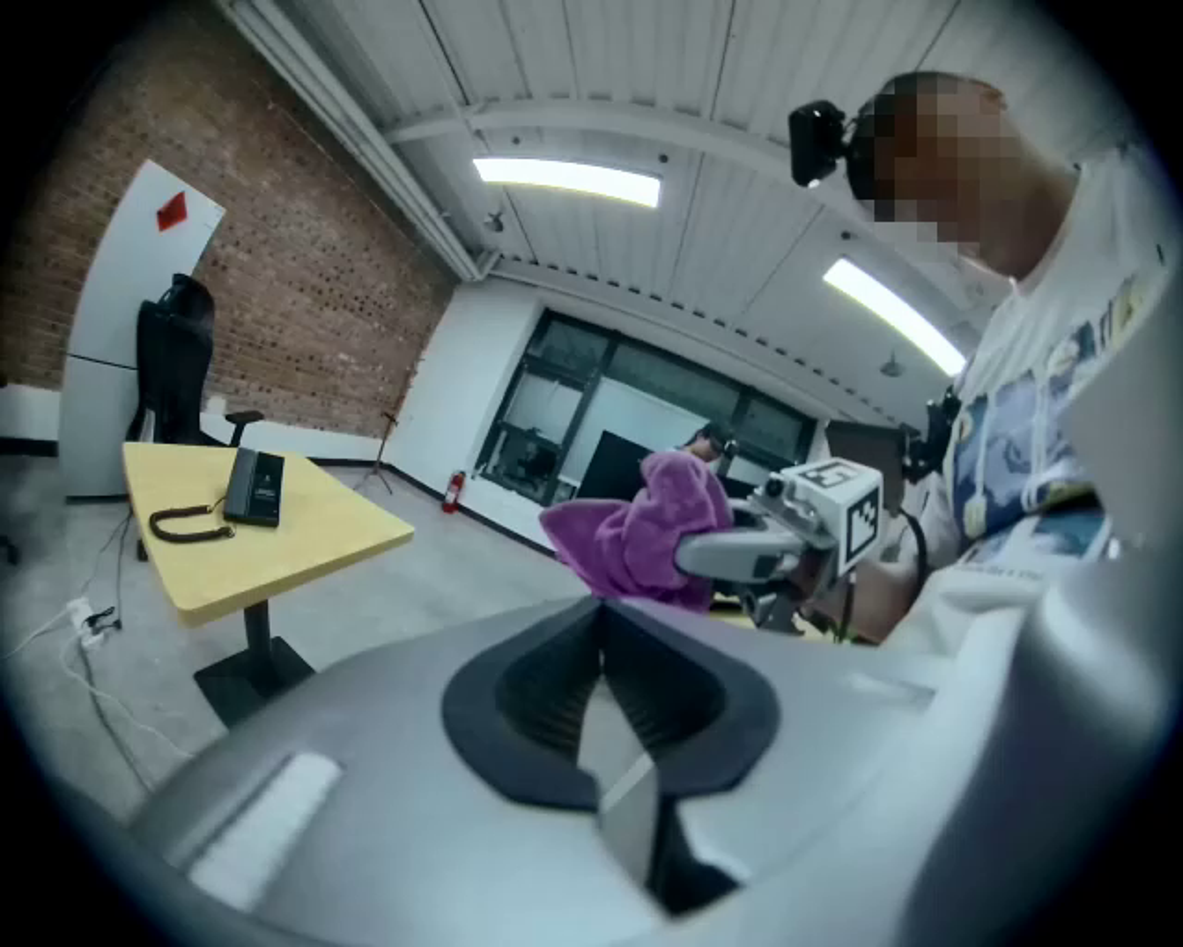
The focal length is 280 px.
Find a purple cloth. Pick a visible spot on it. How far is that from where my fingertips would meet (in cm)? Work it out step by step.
Where the fingertips would meet: at (613, 592), depth: about 11.0 cm
Purple cloth: at (614, 544), depth: about 19.6 cm
Ahead = object depth - fingertip depth = 19.6 - 11.0 = 8.6 cm
Right of the fingertips: about 0.7 cm
Down from the fingertips: about 0.5 cm
Total distance = sqrt(ahead^2 + right^2 + down^2) = sqrt(8.6^2 + 0.7^2 + 0.5^2) = 8.6 cm
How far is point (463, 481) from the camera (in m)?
2.601
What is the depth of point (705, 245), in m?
1.600
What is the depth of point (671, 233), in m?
1.624
